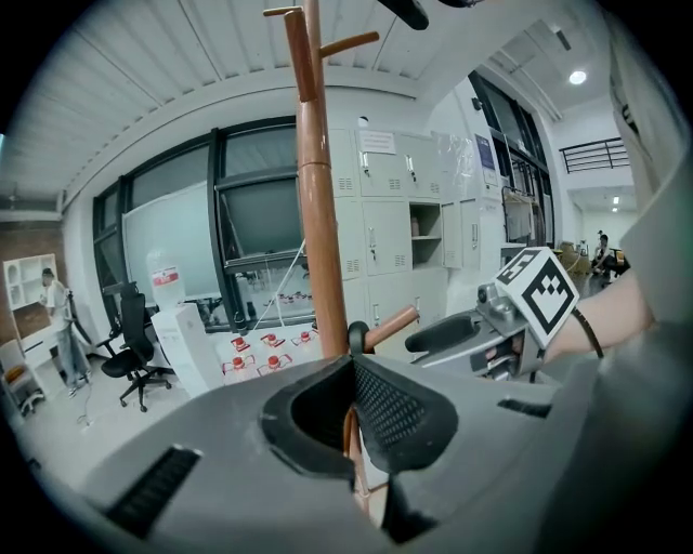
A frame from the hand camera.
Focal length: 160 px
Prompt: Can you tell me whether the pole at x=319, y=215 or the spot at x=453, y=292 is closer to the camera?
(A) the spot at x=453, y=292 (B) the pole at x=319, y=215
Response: (B)

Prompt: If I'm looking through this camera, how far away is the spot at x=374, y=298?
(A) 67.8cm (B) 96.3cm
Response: (B)

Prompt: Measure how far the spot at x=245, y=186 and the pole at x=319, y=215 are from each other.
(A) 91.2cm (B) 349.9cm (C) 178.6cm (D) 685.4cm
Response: (C)

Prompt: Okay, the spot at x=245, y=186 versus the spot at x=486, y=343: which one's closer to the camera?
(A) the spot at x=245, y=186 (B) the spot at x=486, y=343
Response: (B)

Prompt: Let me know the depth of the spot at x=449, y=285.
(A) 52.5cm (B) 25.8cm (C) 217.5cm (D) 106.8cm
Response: (D)

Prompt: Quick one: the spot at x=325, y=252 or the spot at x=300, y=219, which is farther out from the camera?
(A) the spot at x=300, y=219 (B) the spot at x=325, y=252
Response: (A)

